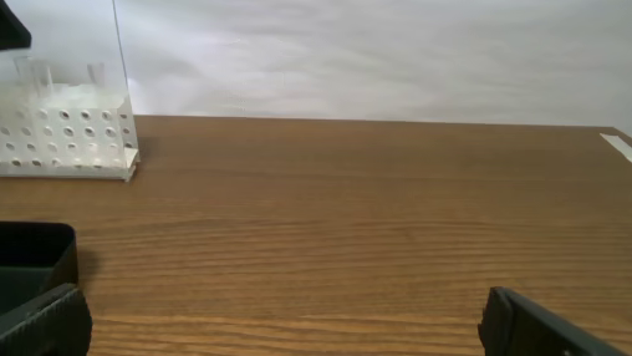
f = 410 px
range the point at <626, 77> to the brown table located at <387, 218> (cm): 50
direct distance the point at <373, 107>–the white rack located at <45, 142> (cm): 45
dist the point at <367, 320> to the point at <457, 142> (cm): 38
camera depth of the white rack located at <45, 142> (cm): 42
est. distance the point at <570, 262> to the point at <127, 110> (cm): 47
the brown table located at <387, 218> range from camera (cm): 43
